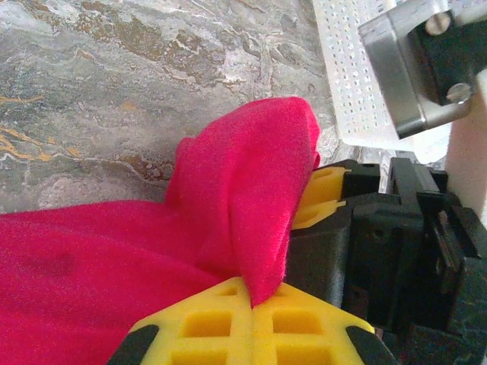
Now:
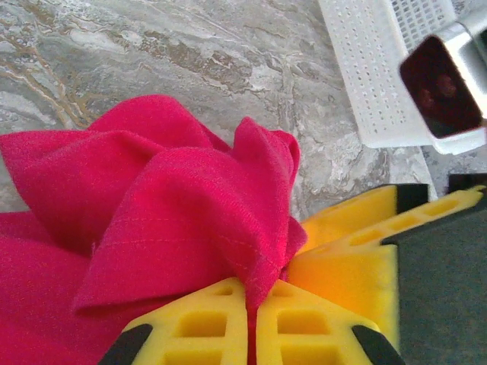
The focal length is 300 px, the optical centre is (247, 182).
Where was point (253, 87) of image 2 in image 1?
[226, 78]
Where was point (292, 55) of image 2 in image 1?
[272, 34]
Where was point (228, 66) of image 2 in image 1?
[197, 51]
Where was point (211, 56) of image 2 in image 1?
[176, 38]
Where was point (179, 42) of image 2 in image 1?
[133, 19]
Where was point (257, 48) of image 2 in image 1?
[232, 26]
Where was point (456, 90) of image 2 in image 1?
moved
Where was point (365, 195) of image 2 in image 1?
moved
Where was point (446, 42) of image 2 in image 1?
moved
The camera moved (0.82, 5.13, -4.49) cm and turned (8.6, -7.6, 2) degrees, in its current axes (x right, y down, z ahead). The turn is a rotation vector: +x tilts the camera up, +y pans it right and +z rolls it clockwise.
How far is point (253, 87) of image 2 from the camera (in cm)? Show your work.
Match in image 1: (226, 78)
Lens distortion: small
Without the rotation = (226, 78) rotated by (-8.6, 7.6, -2) degrees = (263, 126)
Disparity in y = 126 − 87 = 39 px
Pixels from centre = 126 − 182 = -56 px
Depth = (focal length × move down − pixels from centre × move ahead) ÷ disparity = (300 × 5.13 − (-56) × (-4.49)) ÷ 39 = (1539 − 251.44) ÷ 39 = 1287.56 ÷ 39 = 33.0 cm
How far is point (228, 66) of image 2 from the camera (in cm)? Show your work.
Match in image 1: (197, 51)
Lens distortion: small
Without the rotation = (197, 51) rotated by (-8.6, 7.6, -2) degrees = (235, 104)
Disparity in y = 104 − 66 = 38 px
Pixels from centre = 104 − 182 = -78 px
Depth = (focal length × move down − pixels from centre × move ahead) ÷ disparity = (300 × 5.13 − (-78) × (-4.49)) ÷ 38 = (1539 − 350.22) ÷ 38 = 1188.78 ÷ 38 = 31.3 cm
